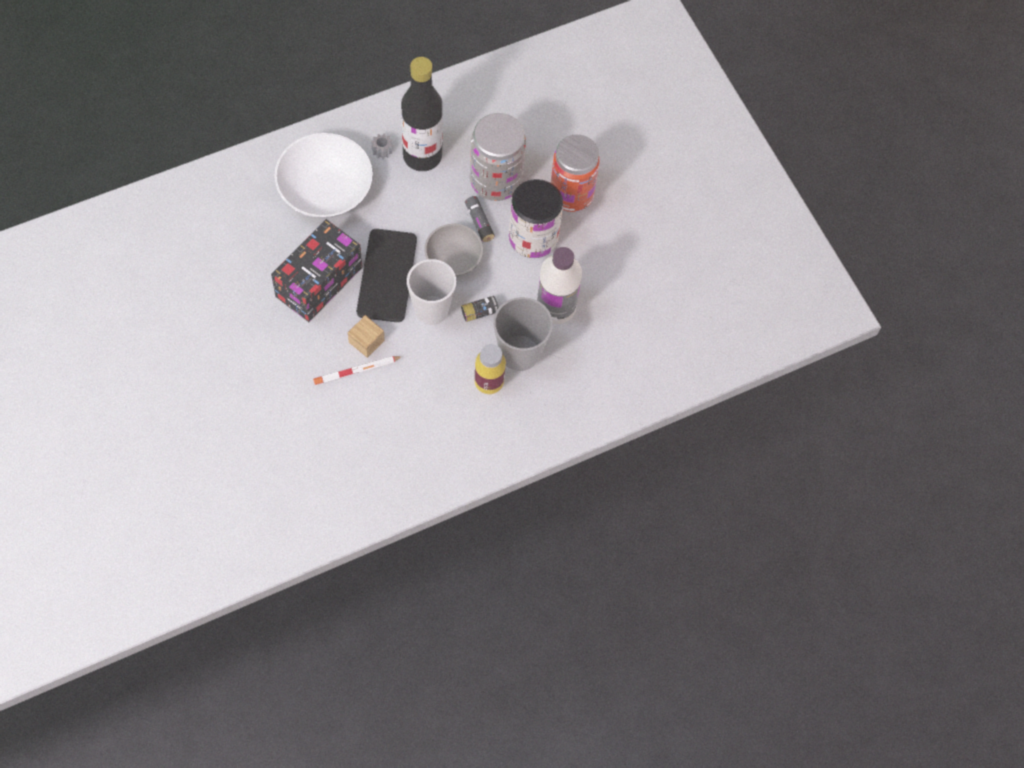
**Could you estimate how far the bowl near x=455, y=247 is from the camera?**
2.46 m

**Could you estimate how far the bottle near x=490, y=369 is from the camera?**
2.31 m

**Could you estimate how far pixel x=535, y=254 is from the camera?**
2.45 m

